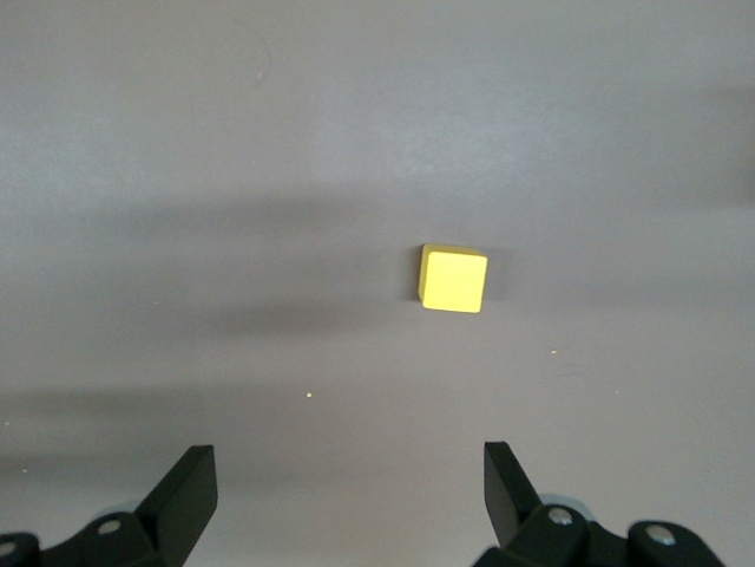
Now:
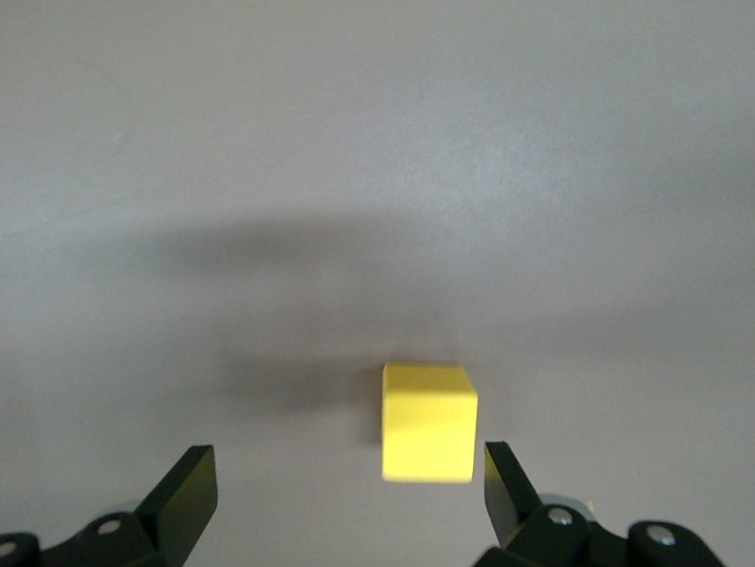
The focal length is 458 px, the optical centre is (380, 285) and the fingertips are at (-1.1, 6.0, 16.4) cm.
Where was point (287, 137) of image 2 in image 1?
[372, 83]
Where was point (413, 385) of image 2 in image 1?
[444, 250]
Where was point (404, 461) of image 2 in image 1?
[437, 297]
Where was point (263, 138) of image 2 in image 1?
[356, 82]
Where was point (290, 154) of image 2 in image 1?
[373, 94]
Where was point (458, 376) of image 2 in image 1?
[475, 251]
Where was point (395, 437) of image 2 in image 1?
[432, 281]
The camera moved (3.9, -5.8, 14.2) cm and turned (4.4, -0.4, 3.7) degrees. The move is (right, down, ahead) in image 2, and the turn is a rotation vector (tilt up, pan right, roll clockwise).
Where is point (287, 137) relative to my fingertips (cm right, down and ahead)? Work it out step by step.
Match in image 1: (372, 83)
Lens distortion: small
Without the rotation = (372, 83) rotated by (-4.4, 0.4, -3.7) degrees = (364, 125)
Disparity in x = 364 − 287 = 77 px
Pixels from centre = 364 − 380 = -16 px
Depth = (focal length × move right − pixels from centre × move ahead) ÷ disparity = (458 × 3.9 − (-16) × 14.2) ÷ 77 = (1786.2 − (-227.2)) ÷ 77 = 2013.4 ÷ 77 = 26.1 cm
Right of the camera = (x − centre x) × depth ÷ focal length = (287 − 380) × 26.1 ÷ 458 = -5.3 cm
Down from the camera = (y − centre y) × depth ÷ focal length = (137 − 285) × 26.1 ÷ 458 = -8.4 cm
Offset = (right, down, depth) − fingertips = (-5.3, -8.4, 26.1) − (-1.1, 6.0, 16.4) = (-4.2, -14.4, 9.7) cm
If I closed now, would that point be between the fingertips? no
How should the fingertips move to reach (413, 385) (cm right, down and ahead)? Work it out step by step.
Match in image 1: (444, 250)
Lens distortion: small
Without the rotation = (444, 250) rotated by (-4.4, 0.4, -3.7) degrees = (446, 281)
Disparity in y = 281 − 385 = -104 px
Pixels from centre = 281 − 285 = -4 px
Depth = (focal length × move down − pixels from centre × move ahead) ÷ disparity = (458 × (-5.8) − (-4) × 14.2) ÷ (-104) = (-2656.4 − (-56.8)) ÷ (-104) = -2599.6 ÷ (-104) = 25.0 cm
Right of the camera = (x − centre x) × depth ÷ focal length = (413 − 380) × 25.0 ÷ 458 = 1.8 cm
Down from the camera = (y − centre y) × depth ÷ focal length = (385 − 285) × 25.0 ÷ 458 = 5.5 cm
Offset = (right, down, depth) − fingertips = (1.8, 5.5, 25.0) − (-1.1, 6.0, 16.4) = (2.9, -0.5, 8.6) cm
If I closed now, would that point be between the fingertips? no
